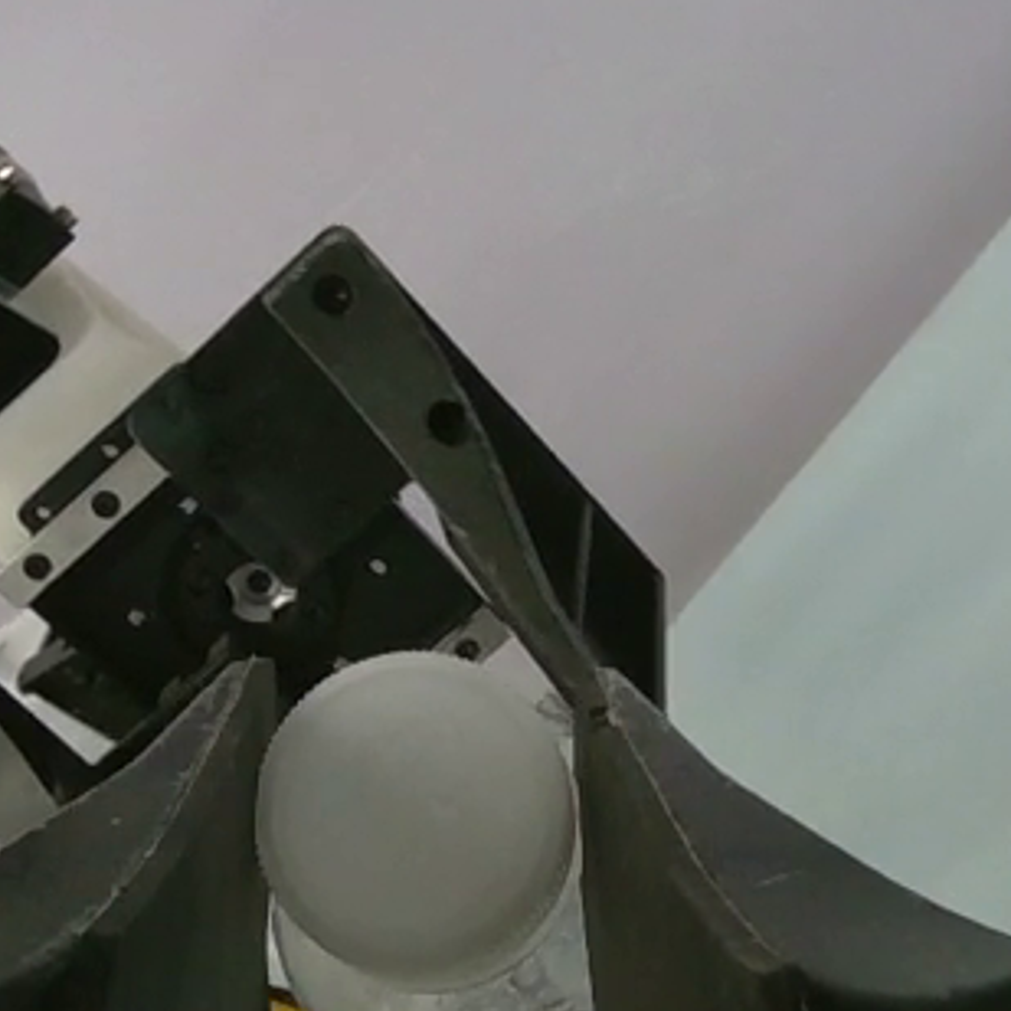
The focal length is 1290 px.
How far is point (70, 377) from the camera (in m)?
0.28
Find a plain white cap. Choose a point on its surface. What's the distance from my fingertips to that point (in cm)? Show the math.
Where the fingertips would meet: at (429, 682), depth ≈ 14.9 cm
Plain white cap: at (413, 790), depth ≈ 13.2 cm
Ahead = object depth - fingertip depth = 13.2 - 14.9 = -1.7 cm
Right of the fingertips ≈ -0.1 cm
Down from the fingertips ≈ 0.9 cm
Total distance = √(ahead² + right² + down²) = √((-1.7)² + (-0.1)² + 0.9²) = 1.9 cm
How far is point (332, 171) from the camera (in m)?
0.76
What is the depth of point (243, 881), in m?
0.11
